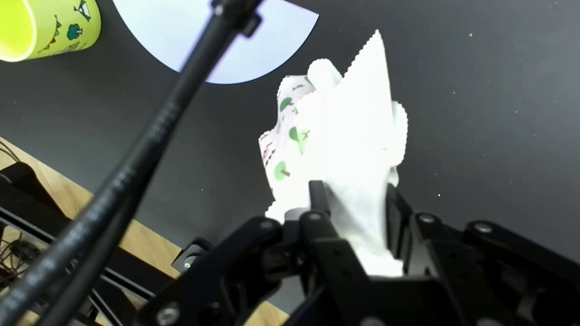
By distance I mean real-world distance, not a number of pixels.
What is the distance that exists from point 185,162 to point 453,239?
42.5 centimetres

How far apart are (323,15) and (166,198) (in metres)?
0.36

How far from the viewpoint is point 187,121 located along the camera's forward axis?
45.5 centimetres

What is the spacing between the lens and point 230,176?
0.48 m

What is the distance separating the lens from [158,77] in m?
0.43

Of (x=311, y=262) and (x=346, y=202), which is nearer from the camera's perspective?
(x=311, y=262)

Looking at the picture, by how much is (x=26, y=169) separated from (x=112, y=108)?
15.6 centimetres

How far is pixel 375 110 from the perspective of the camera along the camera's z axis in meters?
0.17

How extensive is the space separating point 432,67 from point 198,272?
35.5 cm

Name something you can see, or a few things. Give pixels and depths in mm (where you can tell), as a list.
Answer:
- cloth [349, 122]: 171 mm
- black cable [149, 131]
- table [475, 113]: 379 mm

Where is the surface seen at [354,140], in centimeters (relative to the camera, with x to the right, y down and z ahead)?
(3.2, -1.2, 16.9)

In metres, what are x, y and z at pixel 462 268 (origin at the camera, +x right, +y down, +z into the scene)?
(0.047, 0.029, 0.091)

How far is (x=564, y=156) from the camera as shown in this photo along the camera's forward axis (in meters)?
0.38

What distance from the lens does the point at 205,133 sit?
458 mm

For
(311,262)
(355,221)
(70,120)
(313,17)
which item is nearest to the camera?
(311,262)

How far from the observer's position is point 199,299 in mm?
85

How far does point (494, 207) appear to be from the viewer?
42.7cm

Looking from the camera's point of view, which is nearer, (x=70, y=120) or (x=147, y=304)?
(x=147, y=304)
